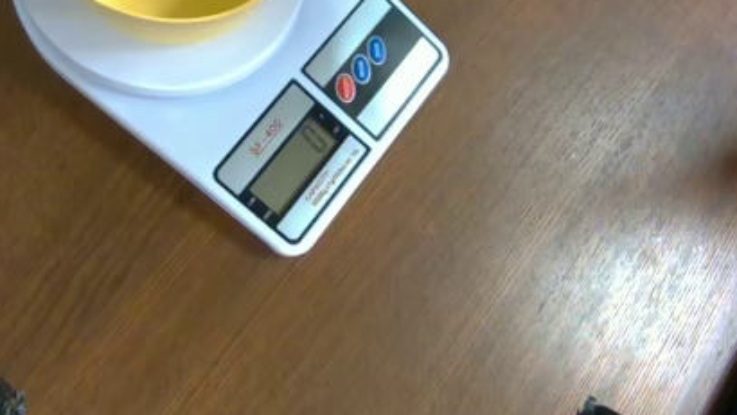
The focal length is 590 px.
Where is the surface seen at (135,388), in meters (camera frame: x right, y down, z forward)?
(-0.114, 0.089, 0.273)

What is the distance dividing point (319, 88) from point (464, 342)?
0.16m

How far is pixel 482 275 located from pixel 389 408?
9.1cm

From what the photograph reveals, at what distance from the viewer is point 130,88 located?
269 mm

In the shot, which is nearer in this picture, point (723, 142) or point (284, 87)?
point (284, 87)

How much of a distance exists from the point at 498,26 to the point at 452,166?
0.10 m

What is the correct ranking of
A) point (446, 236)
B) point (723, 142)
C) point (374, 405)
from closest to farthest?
point (374, 405), point (446, 236), point (723, 142)

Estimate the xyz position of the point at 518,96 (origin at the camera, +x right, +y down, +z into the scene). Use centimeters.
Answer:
(9.0, -6.8, 36.9)

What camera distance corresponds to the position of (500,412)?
0.33m

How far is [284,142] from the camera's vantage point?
298 millimetres

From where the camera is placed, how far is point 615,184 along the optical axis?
378 millimetres

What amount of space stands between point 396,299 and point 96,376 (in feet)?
0.52

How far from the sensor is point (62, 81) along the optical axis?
290 mm

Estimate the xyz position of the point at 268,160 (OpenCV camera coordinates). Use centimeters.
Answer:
(-5.1, -2.4, 29.3)

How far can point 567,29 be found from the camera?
38.9 cm

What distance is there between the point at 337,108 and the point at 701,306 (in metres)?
0.26

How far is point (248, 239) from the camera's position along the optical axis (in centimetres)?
30.3

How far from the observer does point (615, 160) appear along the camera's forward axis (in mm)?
381

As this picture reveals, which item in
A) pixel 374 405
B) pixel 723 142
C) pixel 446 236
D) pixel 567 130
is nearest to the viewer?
pixel 374 405

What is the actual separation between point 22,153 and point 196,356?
135mm

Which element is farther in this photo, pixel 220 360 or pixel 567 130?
pixel 567 130

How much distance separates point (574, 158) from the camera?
37.2cm
